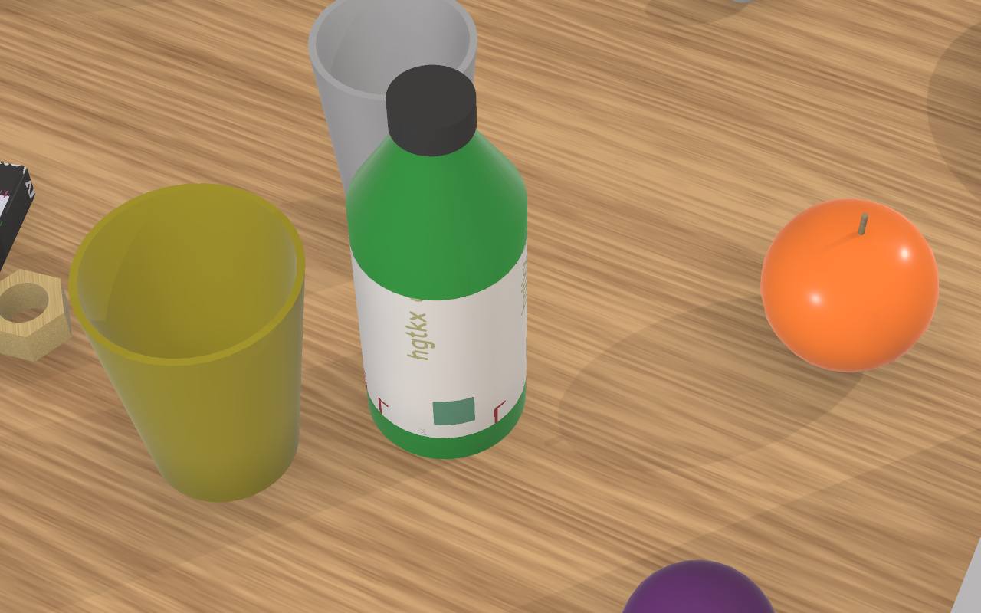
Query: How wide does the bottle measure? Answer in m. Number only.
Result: 0.062
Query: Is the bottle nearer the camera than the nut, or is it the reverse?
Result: bottle
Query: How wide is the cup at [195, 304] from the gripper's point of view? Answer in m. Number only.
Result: 0.077
